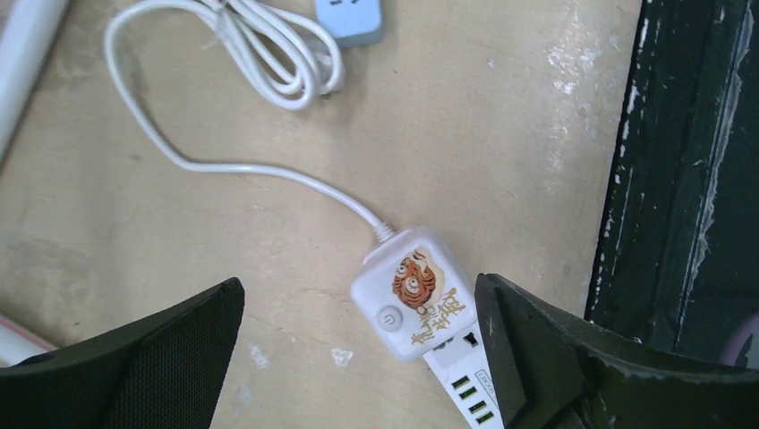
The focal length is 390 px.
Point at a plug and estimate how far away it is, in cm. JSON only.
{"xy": [349, 18], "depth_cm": 26.1}
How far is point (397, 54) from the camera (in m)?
0.286
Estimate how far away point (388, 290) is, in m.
0.208
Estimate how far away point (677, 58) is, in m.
0.265
